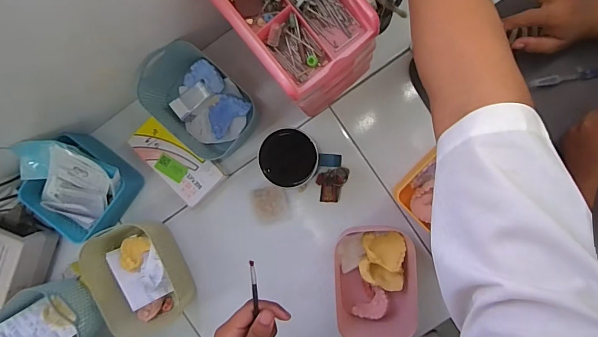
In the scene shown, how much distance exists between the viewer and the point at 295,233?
631 millimetres

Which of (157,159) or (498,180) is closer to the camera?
(498,180)

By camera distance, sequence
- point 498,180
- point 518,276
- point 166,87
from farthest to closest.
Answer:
point 166,87
point 498,180
point 518,276

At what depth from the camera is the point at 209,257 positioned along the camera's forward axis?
25.98 inches

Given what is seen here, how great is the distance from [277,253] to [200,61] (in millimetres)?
330

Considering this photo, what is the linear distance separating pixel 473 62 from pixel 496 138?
0.07 m

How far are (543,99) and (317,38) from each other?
0.40 m

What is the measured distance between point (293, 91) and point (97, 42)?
1.207 feet

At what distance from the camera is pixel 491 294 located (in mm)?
243

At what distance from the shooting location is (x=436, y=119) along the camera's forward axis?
34.5 cm

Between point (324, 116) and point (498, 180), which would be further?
point (324, 116)

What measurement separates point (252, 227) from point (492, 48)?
45.3 centimetres

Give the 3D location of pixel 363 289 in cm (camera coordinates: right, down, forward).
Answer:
(10.7, 20.1, 62.5)

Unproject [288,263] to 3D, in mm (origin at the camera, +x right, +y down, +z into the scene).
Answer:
(-17, 157, 634)

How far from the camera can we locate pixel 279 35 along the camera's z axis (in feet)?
1.44

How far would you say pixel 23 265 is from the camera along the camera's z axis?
61.8cm

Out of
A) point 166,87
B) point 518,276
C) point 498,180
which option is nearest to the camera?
point 518,276

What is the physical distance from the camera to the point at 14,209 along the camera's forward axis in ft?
2.19

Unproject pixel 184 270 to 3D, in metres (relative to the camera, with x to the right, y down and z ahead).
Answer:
(-0.186, 0.167, 0.636)

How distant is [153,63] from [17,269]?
37.9 centimetres

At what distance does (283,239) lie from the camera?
0.63 metres

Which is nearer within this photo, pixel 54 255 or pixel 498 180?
pixel 498 180

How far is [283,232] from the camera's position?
2.075 ft
